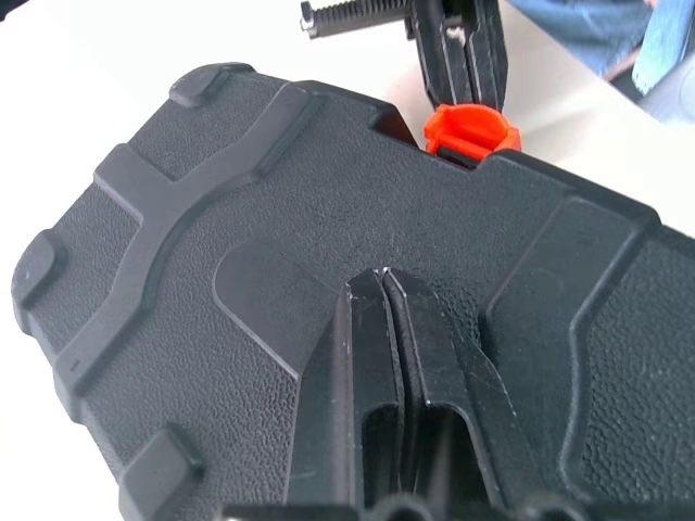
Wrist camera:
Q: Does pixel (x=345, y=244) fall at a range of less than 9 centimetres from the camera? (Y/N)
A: N
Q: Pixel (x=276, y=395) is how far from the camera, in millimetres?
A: 104 millimetres
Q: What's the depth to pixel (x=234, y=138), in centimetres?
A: 15 centimetres
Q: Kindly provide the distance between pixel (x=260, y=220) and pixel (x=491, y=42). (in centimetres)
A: 11 centimetres
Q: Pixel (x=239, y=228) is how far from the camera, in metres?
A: 0.14 metres
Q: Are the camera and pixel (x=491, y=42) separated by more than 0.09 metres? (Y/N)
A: Y
